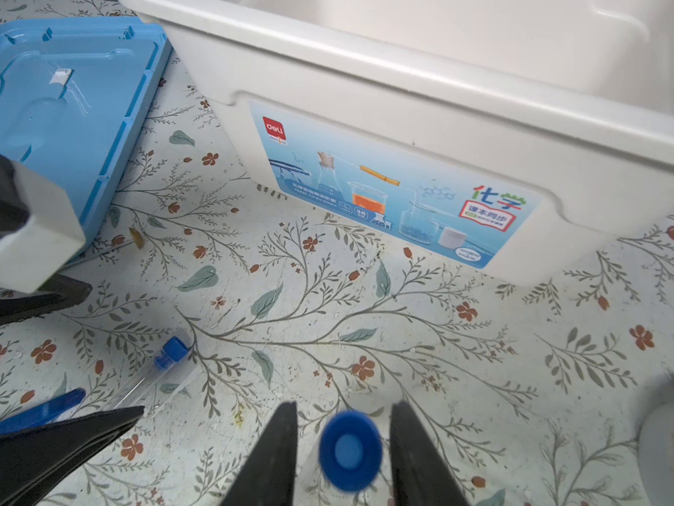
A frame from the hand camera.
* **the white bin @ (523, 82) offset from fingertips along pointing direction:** 7.0 cm
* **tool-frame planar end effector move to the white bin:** Right 6.8 cm, up 7.9 cm
